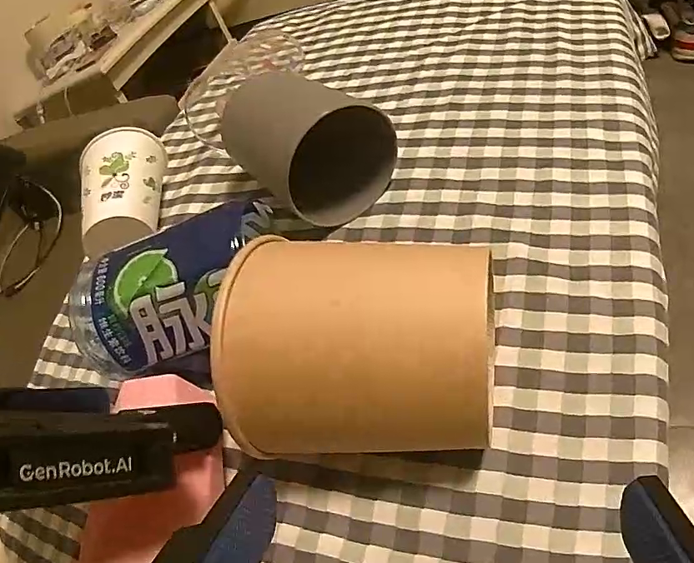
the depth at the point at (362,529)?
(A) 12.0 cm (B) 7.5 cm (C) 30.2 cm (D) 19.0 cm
(D)
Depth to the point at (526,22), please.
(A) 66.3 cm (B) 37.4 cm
(B)
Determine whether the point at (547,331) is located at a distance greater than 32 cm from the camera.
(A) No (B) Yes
(A)
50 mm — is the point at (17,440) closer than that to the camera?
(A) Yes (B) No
(B)
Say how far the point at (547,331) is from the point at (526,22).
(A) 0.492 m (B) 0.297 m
(B)
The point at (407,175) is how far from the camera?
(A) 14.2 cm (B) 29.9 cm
(B)
